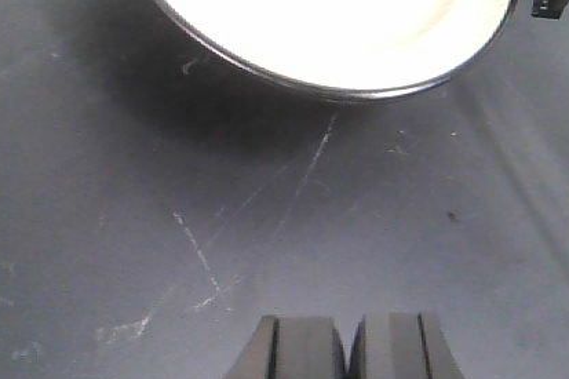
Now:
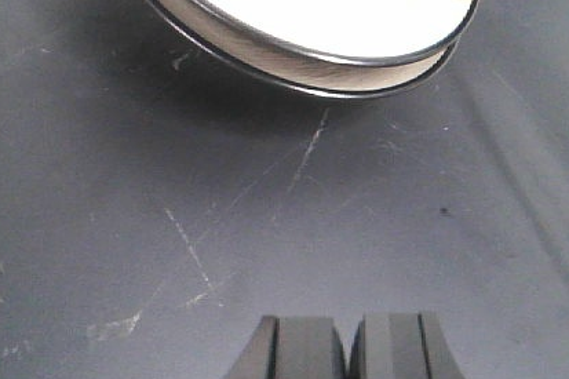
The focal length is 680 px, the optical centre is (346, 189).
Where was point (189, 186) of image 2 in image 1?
[198, 190]
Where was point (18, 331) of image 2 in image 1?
[28, 334]
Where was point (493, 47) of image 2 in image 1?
[501, 53]
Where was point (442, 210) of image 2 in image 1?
[450, 215]
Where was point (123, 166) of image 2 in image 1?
[132, 169]
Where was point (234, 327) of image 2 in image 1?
[242, 331]
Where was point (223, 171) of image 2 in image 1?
[232, 175]
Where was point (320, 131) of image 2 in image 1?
[327, 136]
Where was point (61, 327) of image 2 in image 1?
[70, 330]
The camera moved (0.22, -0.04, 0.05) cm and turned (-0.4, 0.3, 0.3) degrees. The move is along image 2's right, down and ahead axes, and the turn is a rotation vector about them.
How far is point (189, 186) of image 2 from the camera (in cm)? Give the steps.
Match in image 1: (198, 190)
Lens distortion: small
With the camera's turn undone = (198, 190) rotated by (0.4, -0.3, -0.3) degrees = (194, 186)
Disparity in x = 194 - 189 = 5 px, too small to triangulate
Depth ≈ 34.8 cm
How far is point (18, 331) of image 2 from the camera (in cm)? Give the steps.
Match in image 1: (28, 334)
Lens distortion: small
With the camera's turn undone = (28, 334) rotated by (0.4, -0.3, -0.3) degrees = (25, 331)
Disparity in x = 25 - 18 = 7 px, too small to triangulate
Depth ≈ 28.0 cm
